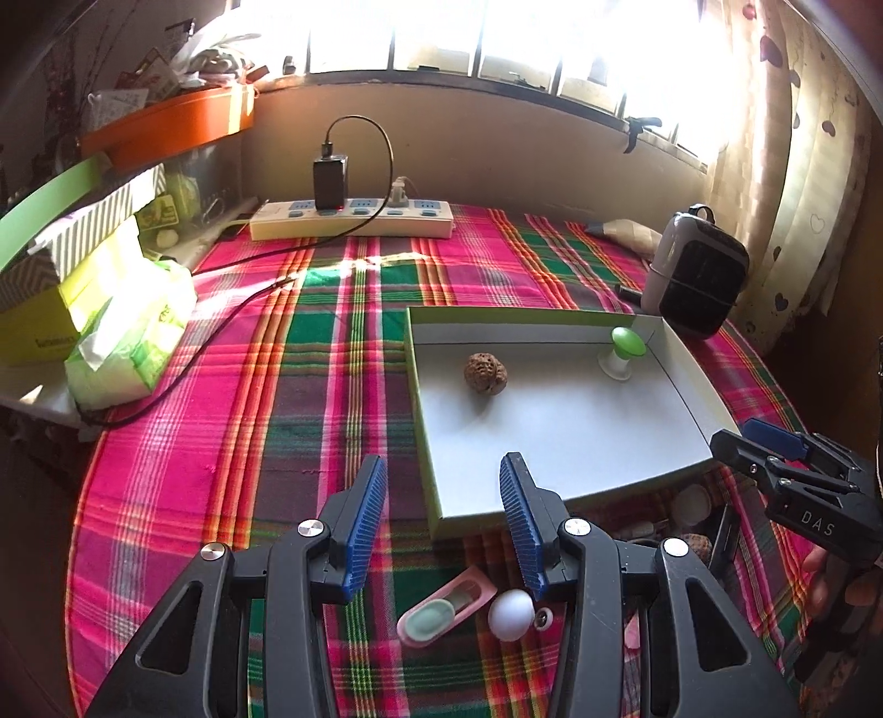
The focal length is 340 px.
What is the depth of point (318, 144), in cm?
44.0
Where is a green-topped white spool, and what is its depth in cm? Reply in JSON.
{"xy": [629, 345], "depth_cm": 23.9}
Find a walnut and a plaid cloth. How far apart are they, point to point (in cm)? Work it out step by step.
Walnut: at (485, 375), depth ~ 21.1 cm
Plaid cloth: at (302, 387), depth ~ 21.5 cm
Difference in the image plane ~ 12.1 cm
Depth difference = 21.5 - 21.1 = 0.4 cm
Distance = sqrt(difference in the image plane**2 + depth difference**2) = sqrt(12.1**2 + 0.4**2) = 12.1 cm
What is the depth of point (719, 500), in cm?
18.4
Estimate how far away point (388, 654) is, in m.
0.116
